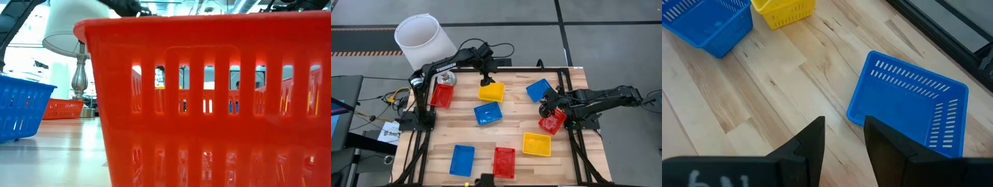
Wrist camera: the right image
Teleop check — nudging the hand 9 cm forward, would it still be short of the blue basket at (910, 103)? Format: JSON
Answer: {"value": true}
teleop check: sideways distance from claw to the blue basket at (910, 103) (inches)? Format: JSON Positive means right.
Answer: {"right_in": 5}
